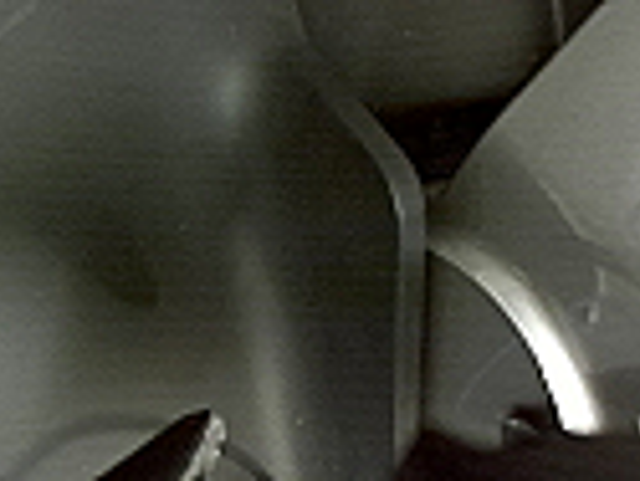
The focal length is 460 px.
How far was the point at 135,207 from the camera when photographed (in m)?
0.13

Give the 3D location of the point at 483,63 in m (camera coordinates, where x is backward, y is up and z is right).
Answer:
(-0.241, 0.089, 0.081)

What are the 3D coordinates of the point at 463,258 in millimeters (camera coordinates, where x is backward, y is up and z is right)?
(-134, -5, 40)

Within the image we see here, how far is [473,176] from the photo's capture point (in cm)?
13.2

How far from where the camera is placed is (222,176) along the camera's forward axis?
0.449ft

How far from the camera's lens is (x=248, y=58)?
135 millimetres

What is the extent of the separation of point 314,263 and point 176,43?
0.07m

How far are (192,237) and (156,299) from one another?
0.02 metres

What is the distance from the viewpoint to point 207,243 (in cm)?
14.0

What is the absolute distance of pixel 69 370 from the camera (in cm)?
12.4

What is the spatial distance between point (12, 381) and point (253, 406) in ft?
0.25

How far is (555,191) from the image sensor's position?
0.395 feet

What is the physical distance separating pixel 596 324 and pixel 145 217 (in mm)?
121

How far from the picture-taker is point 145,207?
0.13 meters

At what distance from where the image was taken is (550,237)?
0.12m

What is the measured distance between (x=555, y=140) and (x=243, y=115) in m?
0.08

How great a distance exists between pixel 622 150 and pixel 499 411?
0.247 feet

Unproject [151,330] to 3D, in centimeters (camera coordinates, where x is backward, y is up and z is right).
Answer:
(-13.6, -2.8, -5.2)
